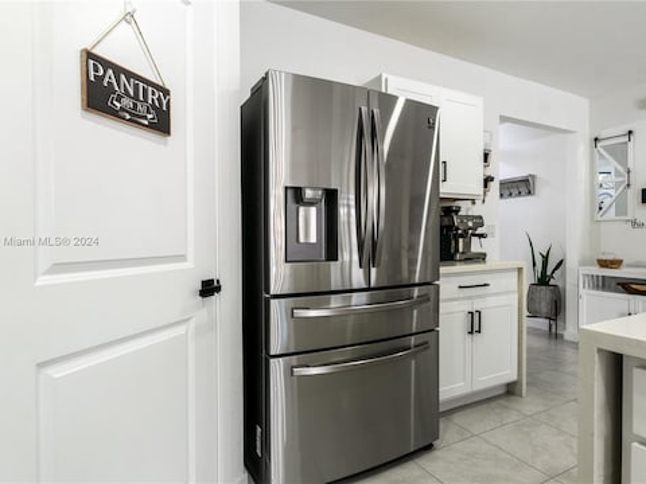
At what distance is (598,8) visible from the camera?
7.99 ft

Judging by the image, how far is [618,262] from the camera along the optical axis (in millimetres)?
3582

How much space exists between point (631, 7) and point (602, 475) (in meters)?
3.05

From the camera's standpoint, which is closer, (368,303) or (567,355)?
(368,303)

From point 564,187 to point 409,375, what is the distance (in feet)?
11.9

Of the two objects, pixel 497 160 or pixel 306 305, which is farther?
pixel 497 160

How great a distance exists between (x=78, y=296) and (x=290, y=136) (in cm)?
96

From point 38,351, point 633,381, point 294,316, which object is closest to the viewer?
point 633,381

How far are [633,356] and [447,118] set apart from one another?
2.32 m

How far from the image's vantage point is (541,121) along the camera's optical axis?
3.73 m

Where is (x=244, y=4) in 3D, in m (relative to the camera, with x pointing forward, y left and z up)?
(2.47, 0.48, 1.49)

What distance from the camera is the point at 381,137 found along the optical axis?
5.93ft

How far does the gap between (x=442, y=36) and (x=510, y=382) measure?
8.62ft

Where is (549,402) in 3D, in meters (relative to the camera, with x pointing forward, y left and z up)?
(2.55, -1.58, -1.12)

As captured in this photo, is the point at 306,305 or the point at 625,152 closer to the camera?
the point at 306,305

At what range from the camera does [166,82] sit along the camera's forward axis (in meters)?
1.32

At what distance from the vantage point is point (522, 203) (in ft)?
16.1

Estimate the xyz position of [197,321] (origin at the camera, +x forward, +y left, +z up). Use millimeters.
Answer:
(1450, 452, -292)

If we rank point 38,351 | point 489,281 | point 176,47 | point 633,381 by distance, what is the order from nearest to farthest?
1. point 633,381
2. point 38,351
3. point 176,47
4. point 489,281

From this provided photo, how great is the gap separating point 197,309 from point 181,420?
375 millimetres

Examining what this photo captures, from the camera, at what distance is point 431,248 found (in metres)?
1.98

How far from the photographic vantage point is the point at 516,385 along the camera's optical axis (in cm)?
271

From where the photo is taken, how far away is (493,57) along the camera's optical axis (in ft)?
10.4
